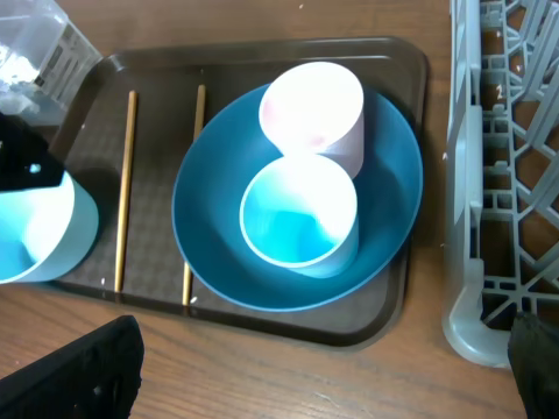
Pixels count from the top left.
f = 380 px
Is the light blue cup near x=298, y=205 within a radius of 35 centimetres around the gripper fingertips?
Yes.
Is the round blue plate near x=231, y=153 positioned to the left or right of the gripper in this frame?
left
What is the remaining forward travel for the fingers to reach the round blue plate, in cm?
26.3
